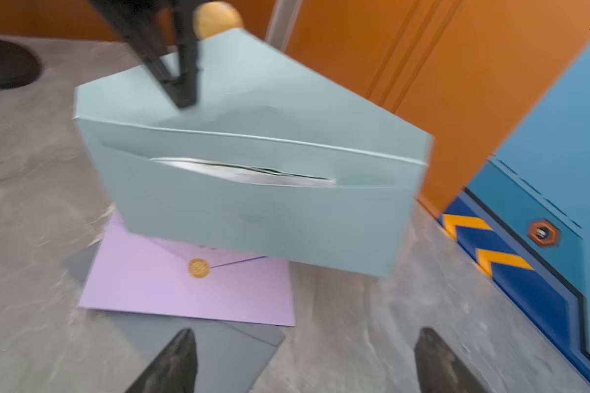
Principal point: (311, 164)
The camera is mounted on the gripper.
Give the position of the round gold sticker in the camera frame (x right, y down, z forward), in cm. (-12.1, 11.8, 37.7)
